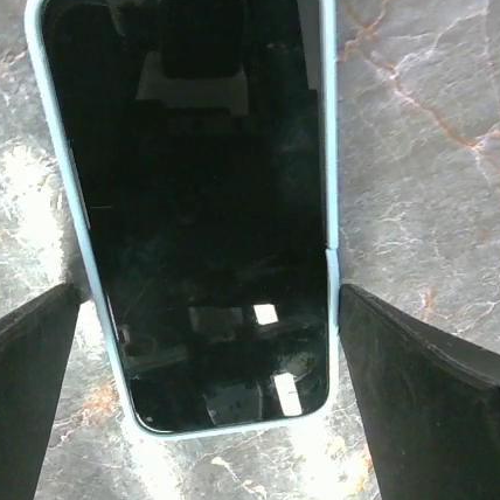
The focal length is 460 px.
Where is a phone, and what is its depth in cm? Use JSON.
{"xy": [183, 63], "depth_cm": 12.1}
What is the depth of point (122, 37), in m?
0.118
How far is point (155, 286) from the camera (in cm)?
14.7
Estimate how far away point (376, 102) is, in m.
0.132
